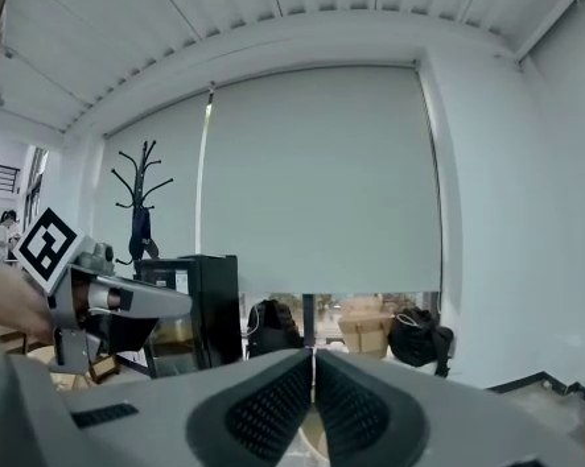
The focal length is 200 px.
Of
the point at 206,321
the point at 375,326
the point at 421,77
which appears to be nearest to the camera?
the point at 206,321

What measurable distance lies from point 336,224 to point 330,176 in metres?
0.33

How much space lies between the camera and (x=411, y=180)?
117.6 cm

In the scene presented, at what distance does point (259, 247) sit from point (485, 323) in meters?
1.55

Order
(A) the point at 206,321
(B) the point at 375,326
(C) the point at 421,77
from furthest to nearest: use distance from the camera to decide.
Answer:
(C) the point at 421,77 > (B) the point at 375,326 > (A) the point at 206,321

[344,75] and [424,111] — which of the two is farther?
[344,75]

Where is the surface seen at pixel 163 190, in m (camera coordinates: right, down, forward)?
(-1.147, -0.390, 1.636)

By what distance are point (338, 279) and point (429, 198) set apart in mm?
819

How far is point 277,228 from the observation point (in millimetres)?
1345

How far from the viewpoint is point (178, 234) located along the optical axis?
5.098 feet

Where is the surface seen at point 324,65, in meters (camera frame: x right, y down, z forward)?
(0.220, -1.383, 1.372)

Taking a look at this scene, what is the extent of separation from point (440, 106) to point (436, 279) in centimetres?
117.0

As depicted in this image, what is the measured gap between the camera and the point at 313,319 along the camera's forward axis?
1288 millimetres

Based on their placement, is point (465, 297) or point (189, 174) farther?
point (189, 174)

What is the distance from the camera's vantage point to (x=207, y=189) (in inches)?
59.54

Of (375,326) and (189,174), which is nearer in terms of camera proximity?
(375,326)

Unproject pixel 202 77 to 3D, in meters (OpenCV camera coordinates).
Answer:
(-0.841, -1.422, 1.533)

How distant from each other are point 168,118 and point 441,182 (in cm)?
243.6

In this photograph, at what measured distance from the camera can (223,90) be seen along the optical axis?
1585 millimetres

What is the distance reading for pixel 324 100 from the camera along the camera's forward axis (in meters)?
1.35

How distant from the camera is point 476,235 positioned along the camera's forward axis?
865 mm

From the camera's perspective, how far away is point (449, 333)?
0.88m

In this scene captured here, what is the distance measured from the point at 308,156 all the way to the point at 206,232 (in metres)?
0.93
